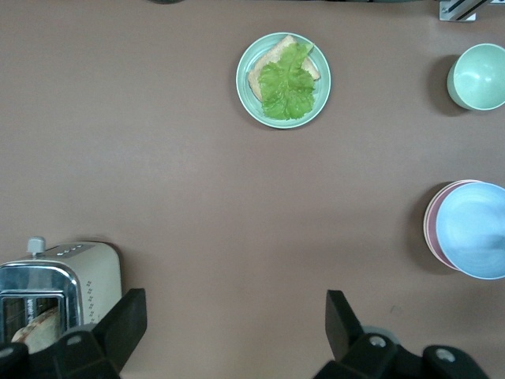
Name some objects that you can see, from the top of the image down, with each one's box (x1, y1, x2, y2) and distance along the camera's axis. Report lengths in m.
mint green plate: [236, 32, 331, 129], 0.640 m
bread slice: [248, 35, 320, 101], 0.629 m
mint green bowl: [447, 43, 505, 111], 0.666 m
green lettuce leaf: [259, 43, 315, 120], 0.630 m
pink plate: [423, 180, 479, 271], 0.654 m
light blue plate: [436, 182, 505, 280], 0.662 m
white toaster: [0, 238, 122, 343], 0.503 m
bread slice: [12, 307, 60, 354], 0.482 m

